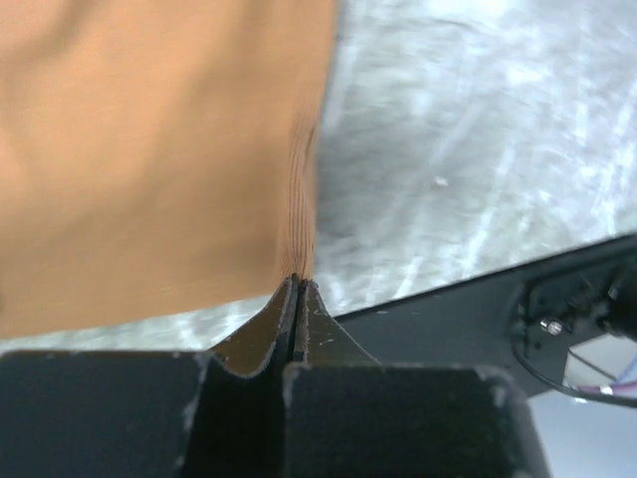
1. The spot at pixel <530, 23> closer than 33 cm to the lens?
Yes
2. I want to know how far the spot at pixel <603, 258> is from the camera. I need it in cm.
30.6 cm
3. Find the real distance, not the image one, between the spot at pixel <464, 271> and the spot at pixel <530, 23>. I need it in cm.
16.0 cm
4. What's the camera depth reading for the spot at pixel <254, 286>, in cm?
22.7 cm
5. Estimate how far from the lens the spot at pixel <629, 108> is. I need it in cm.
27.5 cm
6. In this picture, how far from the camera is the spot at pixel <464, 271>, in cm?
27.2 cm
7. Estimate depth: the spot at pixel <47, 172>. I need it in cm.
17.8 cm
